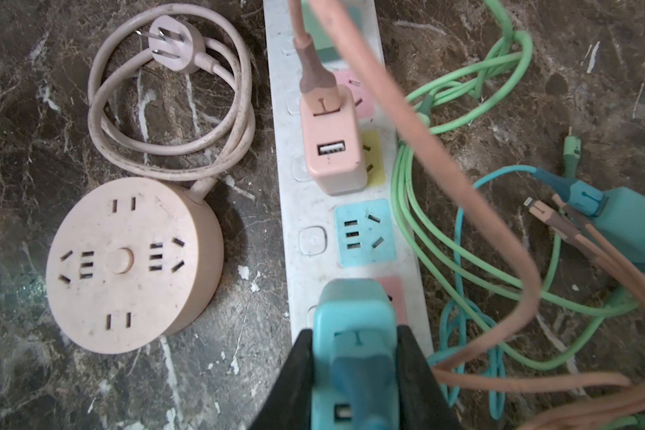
> Suppose a person claims the blue plug seen at (354, 325) is farther from the lens than the blue socket. Is that person right or wrong?
Wrong.
> Which fits the blank to make this true, farther from or closer to: 'the blue socket is ___ the camera than the blue plug seen at (354, 325)'?
Farther from.
